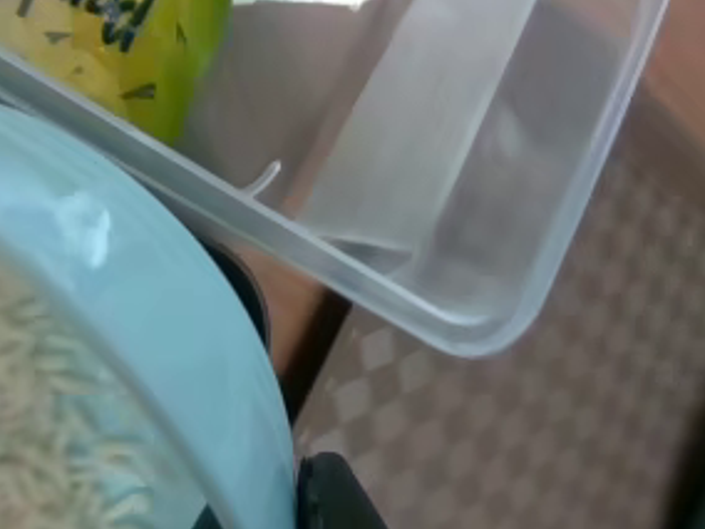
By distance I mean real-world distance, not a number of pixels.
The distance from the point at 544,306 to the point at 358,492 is 23 centimetres.
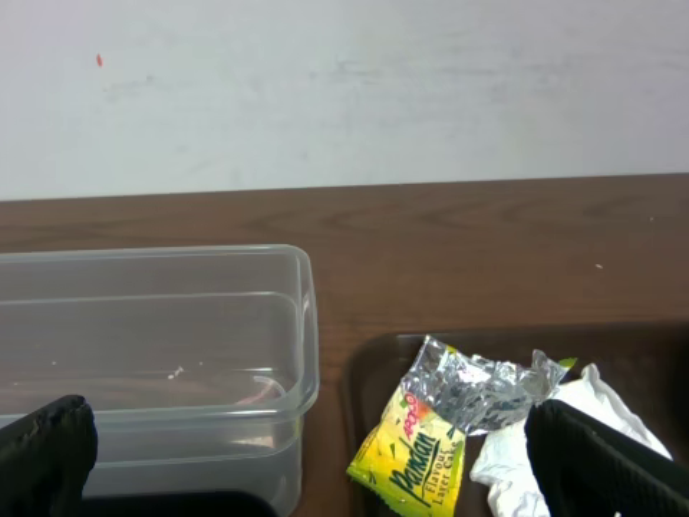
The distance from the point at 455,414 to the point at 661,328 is 20 centimetres.
